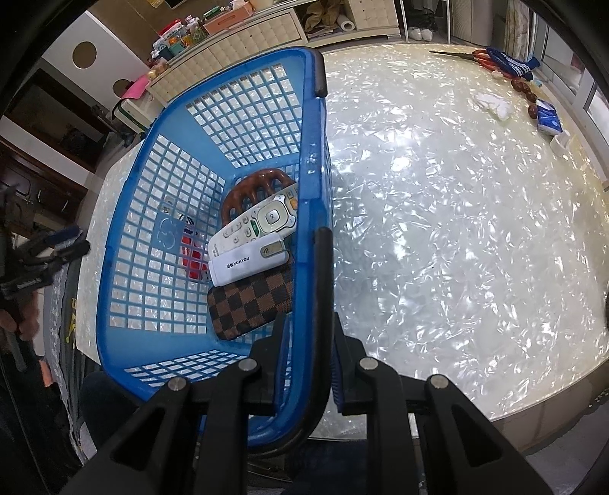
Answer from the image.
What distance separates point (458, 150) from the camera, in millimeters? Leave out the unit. 222
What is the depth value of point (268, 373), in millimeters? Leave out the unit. 74
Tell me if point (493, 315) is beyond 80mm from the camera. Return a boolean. True
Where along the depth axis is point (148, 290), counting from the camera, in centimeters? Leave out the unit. 18.0
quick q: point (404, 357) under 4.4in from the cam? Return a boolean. False
